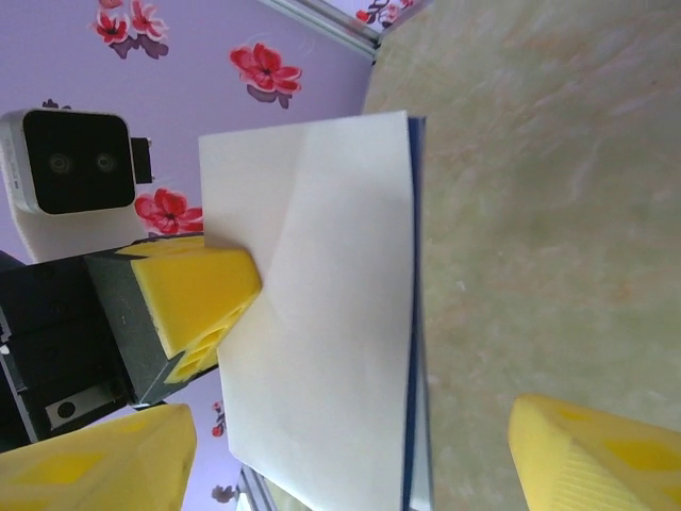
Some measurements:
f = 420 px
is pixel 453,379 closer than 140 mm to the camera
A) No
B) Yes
A
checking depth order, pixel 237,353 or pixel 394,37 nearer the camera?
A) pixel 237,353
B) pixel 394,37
A
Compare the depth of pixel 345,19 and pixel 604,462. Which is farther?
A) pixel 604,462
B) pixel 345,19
B
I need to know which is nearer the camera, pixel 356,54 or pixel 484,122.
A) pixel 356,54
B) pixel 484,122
B
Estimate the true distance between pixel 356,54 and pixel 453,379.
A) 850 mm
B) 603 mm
B
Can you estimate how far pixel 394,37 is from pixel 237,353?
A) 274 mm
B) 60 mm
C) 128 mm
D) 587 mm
D
